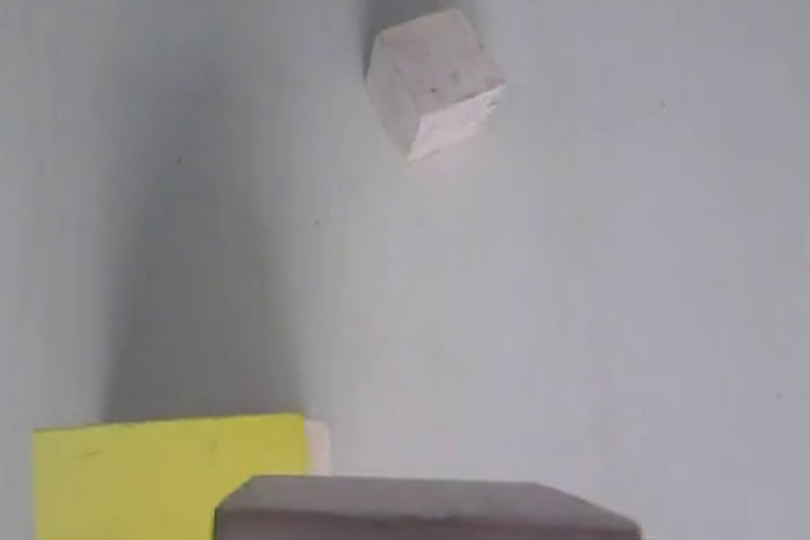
Along the camera's viewing axis, the grained pale cube at (x=433, y=83) is 35.6 cm out.
To fit around the grained pale cube at (x=433, y=83), the fingers should spread 5.3 cm.
